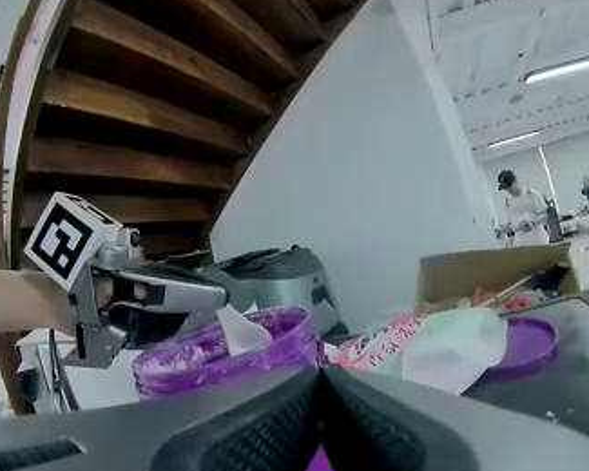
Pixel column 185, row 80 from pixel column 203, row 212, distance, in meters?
0.976 meters

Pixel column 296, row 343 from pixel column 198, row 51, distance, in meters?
1.411 meters

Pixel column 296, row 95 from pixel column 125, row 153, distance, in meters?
1.015 meters

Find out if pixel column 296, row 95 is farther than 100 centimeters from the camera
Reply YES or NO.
YES

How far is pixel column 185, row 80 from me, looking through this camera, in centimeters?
Estimated at 111.9 centimeters.

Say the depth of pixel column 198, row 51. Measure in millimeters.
I'd say 1138 millimeters.

